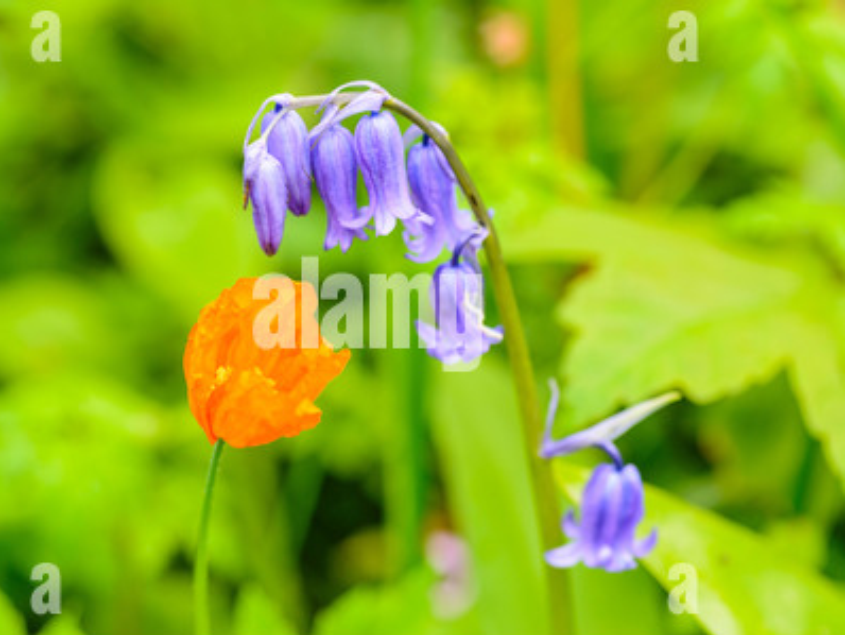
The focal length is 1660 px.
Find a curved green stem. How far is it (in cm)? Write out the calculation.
Pixel: (514, 355)
Opposite edges: (400, 100), (570, 631)
Size in the image = sqrt((570 - 400)^2 + (631 - 100)^2) = 558 px
Real size ≈ 8.0 cm
Depth = focal length * real size / size in the image = 1660 * 8.0 / 558 = 23.8 cm
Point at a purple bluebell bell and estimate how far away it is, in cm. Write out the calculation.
Pixel: (604, 493)
Opposite edges: (601, 568), (606, 419)
Size in the image = sqrt((606 - 601)^2 + (568 - 419)^2) = 149 px
Real size ≈ 2.0 cm
Depth = focal length * real size / size in the image = 1660 * 2.0 / 149 = 22.3 cm
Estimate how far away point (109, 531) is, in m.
0.34
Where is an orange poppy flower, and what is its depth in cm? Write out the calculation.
Pixel: (255, 370)
Opposite edges: (230, 444), (287, 281)
Size in the image = sqrt((287 - 230)^2 + (444 - 281)^2) = 173 px
Real size ≈ 2.3 cm
Depth = focal length * real size / size in the image = 1660 * 2.3 / 173 = 22.1 cm
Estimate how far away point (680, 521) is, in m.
0.27
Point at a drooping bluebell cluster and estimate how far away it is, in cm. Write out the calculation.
Pixel: (389, 200)
Opposite edges: (264, 103), (502, 330)
Size in the image = sqrt((502 - 264)^2 + (330 - 103)^2) = 329 px
Real size ≈ 4.3 cm
Depth = focal length * real size / size in the image = 1660 * 4.3 / 329 = 21.7 cm
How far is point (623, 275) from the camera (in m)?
0.30
